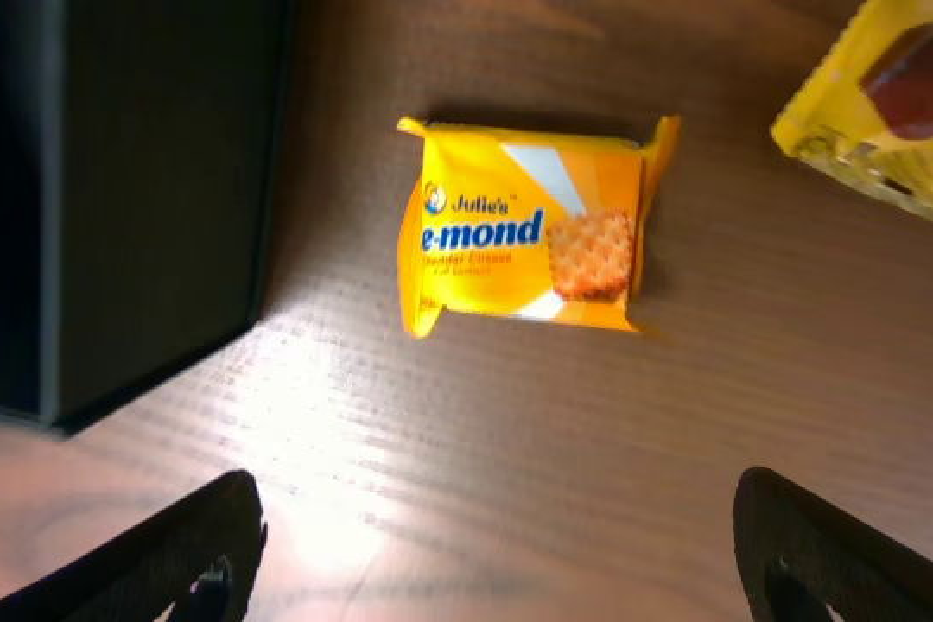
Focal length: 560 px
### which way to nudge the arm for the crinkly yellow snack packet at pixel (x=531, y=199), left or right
right

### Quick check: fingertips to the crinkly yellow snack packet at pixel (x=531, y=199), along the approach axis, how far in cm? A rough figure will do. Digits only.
7

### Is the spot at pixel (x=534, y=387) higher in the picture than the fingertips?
yes

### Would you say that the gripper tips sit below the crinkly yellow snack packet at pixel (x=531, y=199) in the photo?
yes

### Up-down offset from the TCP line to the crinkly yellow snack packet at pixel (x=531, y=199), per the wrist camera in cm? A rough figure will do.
up by 4

